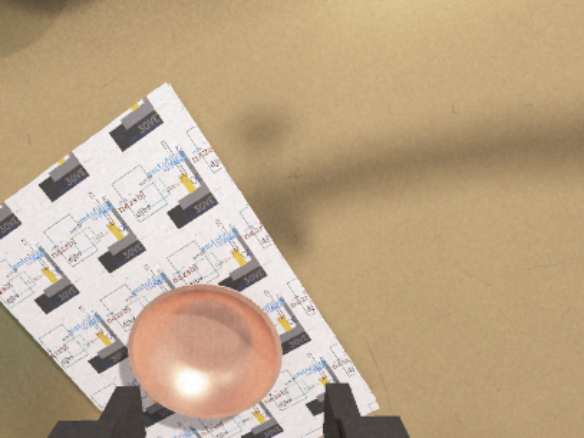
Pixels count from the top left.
Which horizontal and vertical shift centers the end effector on the book at column 137, row 247?
Answer: Left 0.064 metres; up 0.035 metres
How far left or right of the fingertips is the bowl at column 204, row 351?
Answer: Left 0.024 metres
How far off is the surface at column 12, row 15 from the hand's fingertips?
Answer: Around 0.228 metres
How far from the camera would you say the bowl at column 204, row 351 is?
Answer: Around 0.230 metres
What forward distance along the gripper's axis separates the fingertips from the book at column 137, row 247?
Answer: Around 0.091 metres
